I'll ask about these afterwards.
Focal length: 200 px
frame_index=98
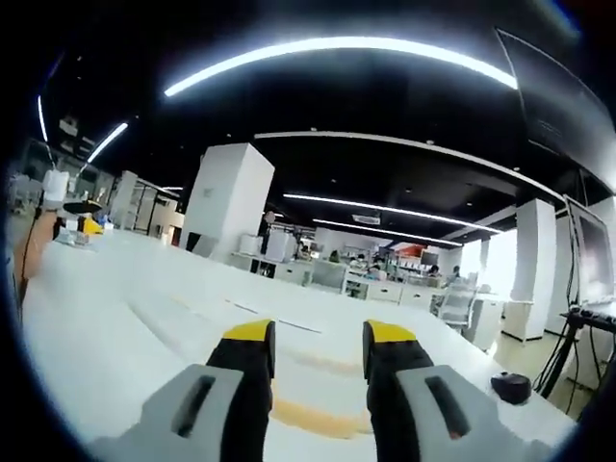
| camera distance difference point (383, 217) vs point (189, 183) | 1.39 m |
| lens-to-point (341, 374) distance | 0.27 m |
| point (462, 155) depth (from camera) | 2.25 m |
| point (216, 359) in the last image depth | 0.06 m |
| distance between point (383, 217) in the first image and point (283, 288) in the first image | 4.44 m |
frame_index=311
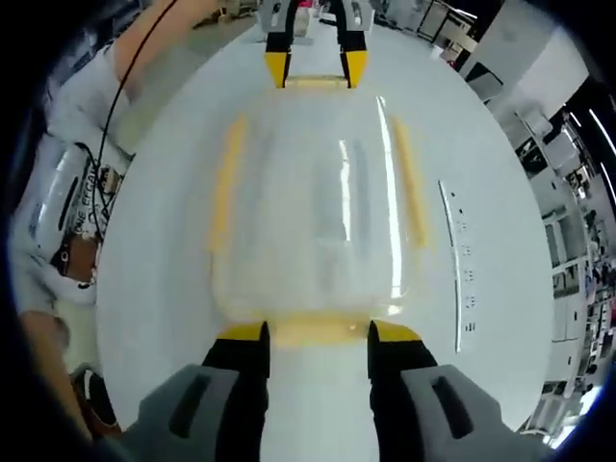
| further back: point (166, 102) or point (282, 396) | point (166, 102) |
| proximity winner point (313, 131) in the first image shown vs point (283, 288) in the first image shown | point (283, 288) in the first image shown |
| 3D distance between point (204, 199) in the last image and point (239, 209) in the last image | 0.06 m |
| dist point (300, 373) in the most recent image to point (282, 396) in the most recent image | 0.04 m |
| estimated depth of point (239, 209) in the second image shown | 0.24 m |
